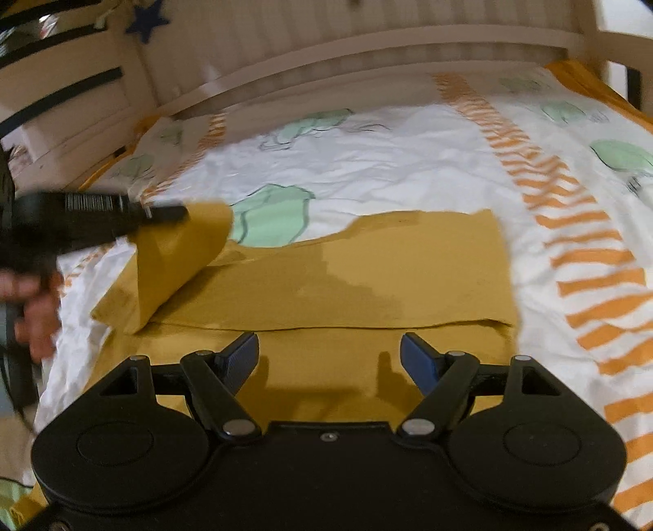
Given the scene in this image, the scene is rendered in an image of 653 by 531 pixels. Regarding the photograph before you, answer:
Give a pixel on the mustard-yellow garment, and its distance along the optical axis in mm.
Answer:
(367, 278), 246 mm

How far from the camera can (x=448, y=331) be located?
18.5cm

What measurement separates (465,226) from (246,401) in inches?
9.28

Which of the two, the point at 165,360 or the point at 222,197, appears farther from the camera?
the point at 222,197

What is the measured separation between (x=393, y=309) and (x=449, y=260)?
6.6 cm

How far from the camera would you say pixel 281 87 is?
1015 millimetres

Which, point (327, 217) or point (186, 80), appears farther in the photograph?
point (186, 80)

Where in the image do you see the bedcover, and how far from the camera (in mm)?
[388,163], 423 mm

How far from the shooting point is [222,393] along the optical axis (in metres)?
0.069

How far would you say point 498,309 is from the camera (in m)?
0.183

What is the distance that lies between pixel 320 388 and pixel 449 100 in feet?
2.399

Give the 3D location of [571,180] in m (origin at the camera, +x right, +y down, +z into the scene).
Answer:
(0.292, -0.107, 0.273)

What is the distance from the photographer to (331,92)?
875 millimetres

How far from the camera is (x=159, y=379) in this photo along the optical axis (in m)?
0.079

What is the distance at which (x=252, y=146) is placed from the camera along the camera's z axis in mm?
754

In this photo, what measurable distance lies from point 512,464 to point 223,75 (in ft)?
4.441

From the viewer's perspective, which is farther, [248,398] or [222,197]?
[222,197]

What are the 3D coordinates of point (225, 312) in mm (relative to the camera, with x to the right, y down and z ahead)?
(-97, 40, 265)

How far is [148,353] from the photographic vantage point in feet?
0.816
